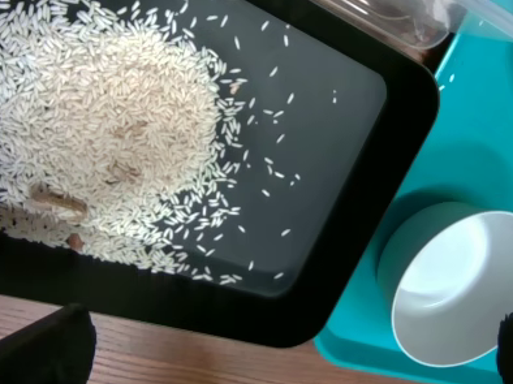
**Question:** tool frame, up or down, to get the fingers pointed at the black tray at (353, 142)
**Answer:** Down

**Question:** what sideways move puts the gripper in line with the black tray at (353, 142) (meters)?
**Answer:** Right by 0.036 meters

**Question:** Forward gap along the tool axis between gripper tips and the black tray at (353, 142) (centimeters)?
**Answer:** About 18.5 centimeters

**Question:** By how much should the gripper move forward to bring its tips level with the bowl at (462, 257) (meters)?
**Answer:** About 0.198 meters

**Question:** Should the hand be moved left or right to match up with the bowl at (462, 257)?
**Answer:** Right

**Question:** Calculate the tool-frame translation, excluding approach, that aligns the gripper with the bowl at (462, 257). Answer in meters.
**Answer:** Right by 0.128 meters / down by 0.128 meters

